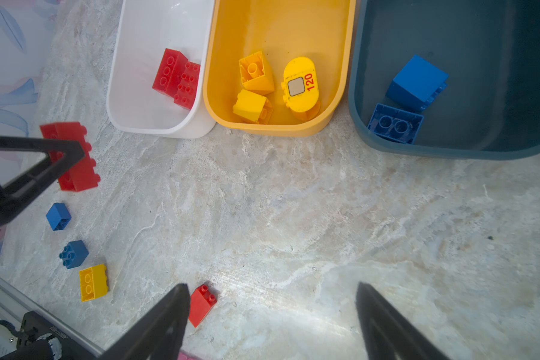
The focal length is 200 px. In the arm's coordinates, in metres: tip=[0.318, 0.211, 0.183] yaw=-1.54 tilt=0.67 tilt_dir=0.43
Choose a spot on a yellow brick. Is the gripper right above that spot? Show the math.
Yellow brick: at (93, 282)
Going straight down, the gripper lands at: (310, 241)
Offset right in the image ≈ -0.348 m
Offset up in the image ≈ -0.070 m
Image right, in the arm's axes = (cos(yaw), sin(yaw)) = (cos(-1.54), sin(-1.54)) = (0.031, -1.000)
Image up, in the arm's axes = (-sin(yaw), cos(yaw)) = (1.000, 0.031)
Move = offset right · image right + offset up · image up = -0.348 · (0.031, -1.000) + (-0.070) · (1.000, 0.031) = (-0.081, 0.346) m
Goal = tip + move = (0.318, 0.211) + (-0.081, 0.346) = (0.237, 0.557) m
Length of the move = √((-0.081)² + 0.346²) = 0.355 m
Lined up (within 0.02 m)? 0.355 ≥ 0.02, so no
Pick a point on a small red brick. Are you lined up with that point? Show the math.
Small red brick: at (202, 304)
Going straight down, the gripper lands at: (310, 241)
Offset right in the image ≈ -0.147 m
Offset up in the image ≈ -0.081 m
Image right, in the arm's axes = (cos(yaw), sin(yaw)) = (cos(-1.54), sin(-1.54)) = (0.031, -1.000)
Image up, in the arm's axes = (-sin(yaw), cos(yaw)) = (1.000, 0.031)
Move = offset right · image right + offset up · image up = -0.147 · (0.031, -1.000) + (-0.081) · (1.000, 0.031) = (-0.086, 0.144) m
Goal = tip + move = (0.318, 0.211) + (-0.086, 0.144) = (0.232, 0.355) m
Length of the move = √((-0.086)² + 0.144²) = 0.168 m
Lined up (within 0.02 m)? 0.168 ≥ 0.02, so no
